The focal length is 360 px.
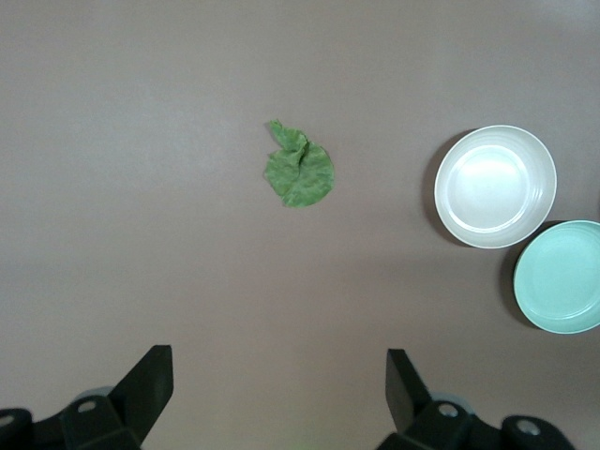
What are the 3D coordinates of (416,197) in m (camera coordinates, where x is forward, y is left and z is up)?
(0.604, -0.189, 0.053)

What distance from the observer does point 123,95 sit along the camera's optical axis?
1.875 feet

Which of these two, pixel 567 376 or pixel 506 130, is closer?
pixel 506 130

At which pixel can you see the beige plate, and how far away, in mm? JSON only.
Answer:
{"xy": [496, 186], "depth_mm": 592}

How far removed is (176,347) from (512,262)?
60.4 cm

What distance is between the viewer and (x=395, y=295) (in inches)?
24.82

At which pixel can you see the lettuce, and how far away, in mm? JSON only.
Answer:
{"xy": [300, 174], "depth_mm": 591}

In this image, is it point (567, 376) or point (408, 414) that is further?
point (567, 376)

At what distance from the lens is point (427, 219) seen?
2.002ft

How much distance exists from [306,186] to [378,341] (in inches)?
11.92

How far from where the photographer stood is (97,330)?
631mm

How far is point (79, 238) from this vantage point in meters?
0.606

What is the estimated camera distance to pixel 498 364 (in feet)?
2.146

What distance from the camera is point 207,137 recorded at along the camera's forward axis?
1.915 feet

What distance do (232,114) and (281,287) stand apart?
296 millimetres

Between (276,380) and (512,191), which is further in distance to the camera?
(276,380)

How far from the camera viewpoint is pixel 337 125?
0.584 m

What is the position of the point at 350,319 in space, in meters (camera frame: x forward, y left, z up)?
(0.636, -0.083, -0.158)

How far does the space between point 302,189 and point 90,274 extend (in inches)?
15.30
